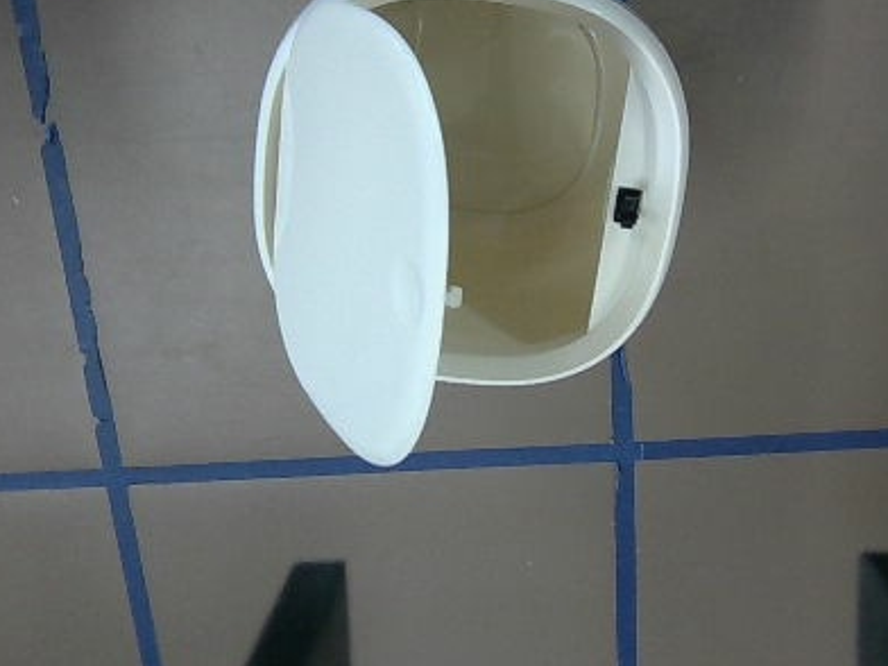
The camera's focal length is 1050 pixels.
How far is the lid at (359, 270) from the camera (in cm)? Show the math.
Actual span ≈ 11.1 cm
Opposite edges: (353, 448), (369, 11)
Span in the image = √((369 − 353)² + (448 − 11)²) = 437 px
Depth = focal length × actual span / span in the image = 1050 × 11.1 / 437 = 26.7 cm
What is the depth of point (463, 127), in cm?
44.5
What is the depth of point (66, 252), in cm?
46.9
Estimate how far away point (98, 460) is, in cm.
50.4
